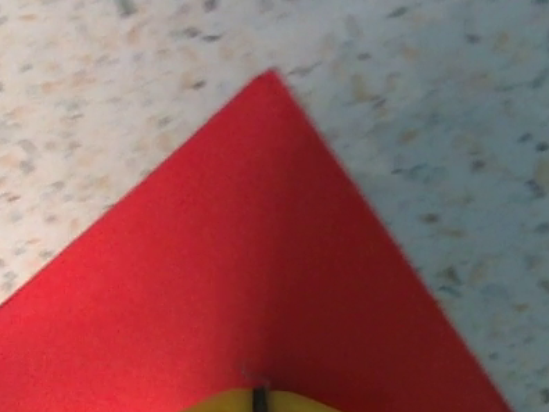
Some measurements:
How far back from the lens is point (488, 160)? In m, please.
=> 0.075
Give an estimate of the distance between point (201, 279) and point (215, 128). In m, please.
=> 0.026
Which one is farther, camera-wise: point (75, 340) or point (320, 199)?
=> point (75, 340)
What's the length of the vector from point (307, 39) to point (104, 115)? In m, please.
=> 0.039
For this image, determine the depth of point (307, 39). In m, please.
=> 0.081
Estimate how far from the lens point (201, 279) is. In m, please.
=> 0.094
What is the depth value of point (104, 115)? In m, please.
=> 0.096
